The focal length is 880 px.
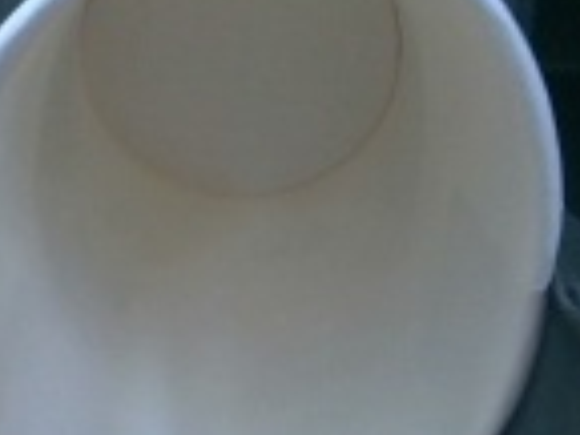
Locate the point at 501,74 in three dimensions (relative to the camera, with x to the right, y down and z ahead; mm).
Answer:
(20, -14, 89)

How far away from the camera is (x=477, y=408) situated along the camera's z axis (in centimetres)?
9.4

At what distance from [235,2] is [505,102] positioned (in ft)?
0.198

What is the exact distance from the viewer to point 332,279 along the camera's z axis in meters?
0.128

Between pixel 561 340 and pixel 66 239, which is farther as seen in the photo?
pixel 66 239

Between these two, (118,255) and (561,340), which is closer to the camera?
(561,340)

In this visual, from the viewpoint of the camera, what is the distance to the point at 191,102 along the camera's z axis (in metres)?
0.148

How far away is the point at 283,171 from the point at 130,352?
51mm

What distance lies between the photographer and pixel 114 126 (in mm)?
152

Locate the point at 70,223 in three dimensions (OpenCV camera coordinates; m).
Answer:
(-0.032, 0.001, 0.124)

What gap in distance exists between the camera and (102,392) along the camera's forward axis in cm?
10.6

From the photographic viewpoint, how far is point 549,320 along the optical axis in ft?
0.294

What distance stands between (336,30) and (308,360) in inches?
2.11

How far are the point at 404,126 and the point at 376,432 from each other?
0.050 metres

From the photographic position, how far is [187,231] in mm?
145

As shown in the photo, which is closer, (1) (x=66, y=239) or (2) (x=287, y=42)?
(1) (x=66, y=239)

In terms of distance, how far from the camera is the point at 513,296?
0.093m

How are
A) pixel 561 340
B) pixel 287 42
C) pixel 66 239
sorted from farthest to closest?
pixel 287 42
pixel 66 239
pixel 561 340

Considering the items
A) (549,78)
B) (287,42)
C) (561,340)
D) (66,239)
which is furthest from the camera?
(549,78)

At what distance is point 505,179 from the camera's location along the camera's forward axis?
9.4 cm

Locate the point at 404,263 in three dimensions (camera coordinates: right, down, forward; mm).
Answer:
(14, 6, 117)

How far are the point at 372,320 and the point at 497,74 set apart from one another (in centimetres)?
3.8

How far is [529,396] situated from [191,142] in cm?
8.0
